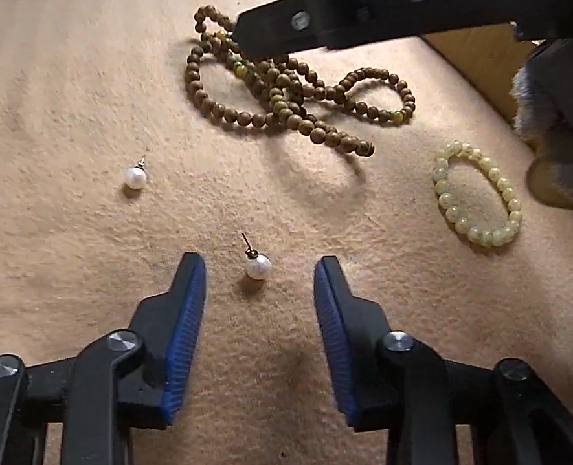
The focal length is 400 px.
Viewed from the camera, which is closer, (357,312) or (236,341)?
(357,312)

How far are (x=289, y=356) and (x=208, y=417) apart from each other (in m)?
0.035

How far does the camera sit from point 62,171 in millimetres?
143

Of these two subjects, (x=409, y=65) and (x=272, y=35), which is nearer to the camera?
(x=272, y=35)

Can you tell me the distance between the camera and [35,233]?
128 millimetres

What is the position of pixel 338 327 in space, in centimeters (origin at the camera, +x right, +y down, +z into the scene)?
(1.3, 2.3, 9.6)

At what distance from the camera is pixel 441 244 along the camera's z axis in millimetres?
172

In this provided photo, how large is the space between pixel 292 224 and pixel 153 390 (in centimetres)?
9.8

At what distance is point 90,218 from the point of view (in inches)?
5.41

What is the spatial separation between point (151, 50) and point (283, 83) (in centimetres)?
7.8

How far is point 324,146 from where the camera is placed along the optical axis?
184 millimetres

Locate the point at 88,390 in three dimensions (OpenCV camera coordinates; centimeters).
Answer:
(-3.6, 3.2, 6.5)

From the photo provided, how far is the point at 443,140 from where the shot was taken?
21.1cm

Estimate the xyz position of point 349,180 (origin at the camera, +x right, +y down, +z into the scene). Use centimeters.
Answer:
(2.8, -2.3, 17.8)

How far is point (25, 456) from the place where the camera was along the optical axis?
5.7cm

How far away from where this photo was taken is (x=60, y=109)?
0.157 metres

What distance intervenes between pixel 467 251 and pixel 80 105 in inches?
7.61

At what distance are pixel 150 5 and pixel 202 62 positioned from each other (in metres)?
0.071

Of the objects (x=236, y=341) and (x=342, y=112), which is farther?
(x=342, y=112)

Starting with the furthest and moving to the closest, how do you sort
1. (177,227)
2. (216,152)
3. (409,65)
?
(409,65)
(216,152)
(177,227)

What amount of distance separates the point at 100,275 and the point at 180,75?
113 mm

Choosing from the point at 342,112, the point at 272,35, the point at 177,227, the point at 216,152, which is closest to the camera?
the point at 272,35

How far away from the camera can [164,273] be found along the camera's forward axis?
5.35 inches
